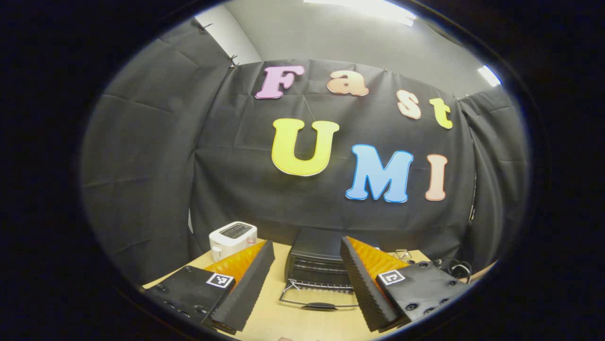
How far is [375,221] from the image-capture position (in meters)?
0.706

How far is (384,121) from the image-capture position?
0.720 m

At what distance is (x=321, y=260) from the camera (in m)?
0.398

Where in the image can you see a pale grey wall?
[330,38]

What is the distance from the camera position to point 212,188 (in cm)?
82.4

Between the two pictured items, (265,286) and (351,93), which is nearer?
(265,286)

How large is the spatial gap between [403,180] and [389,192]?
11.7 cm

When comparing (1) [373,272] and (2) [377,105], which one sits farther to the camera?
(2) [377,105]

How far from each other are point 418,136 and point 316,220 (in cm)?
82.9

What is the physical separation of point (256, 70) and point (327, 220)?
1234mm

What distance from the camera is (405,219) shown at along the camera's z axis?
67.7 centimetres

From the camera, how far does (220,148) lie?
818mm

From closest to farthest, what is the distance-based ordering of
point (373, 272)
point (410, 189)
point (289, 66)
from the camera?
point (373, 272), point (410, 189), point (289, 66)

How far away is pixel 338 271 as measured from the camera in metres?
0.481

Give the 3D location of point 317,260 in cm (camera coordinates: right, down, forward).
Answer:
(5.0, 30.5, 40.0)

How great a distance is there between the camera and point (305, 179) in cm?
76.4

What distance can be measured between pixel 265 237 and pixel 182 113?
3.217ft

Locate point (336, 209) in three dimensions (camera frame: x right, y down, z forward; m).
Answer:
(0.179, 0.201, 0.742)
